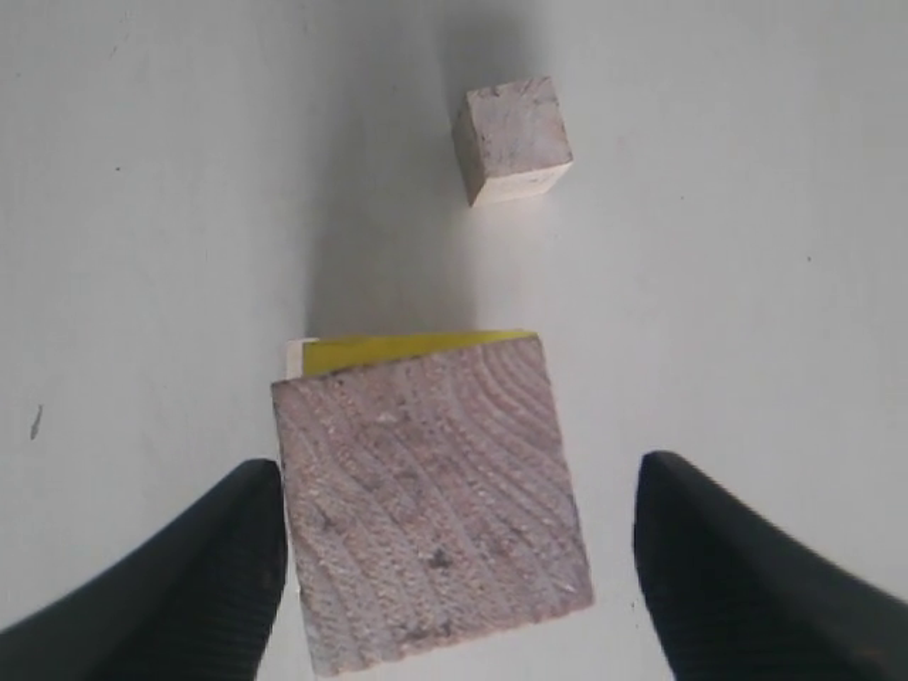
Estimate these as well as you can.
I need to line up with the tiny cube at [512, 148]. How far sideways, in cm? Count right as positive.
3
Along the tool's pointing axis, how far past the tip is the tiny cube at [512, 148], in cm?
20
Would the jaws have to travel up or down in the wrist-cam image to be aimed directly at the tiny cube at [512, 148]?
up
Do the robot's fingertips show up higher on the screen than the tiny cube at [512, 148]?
no
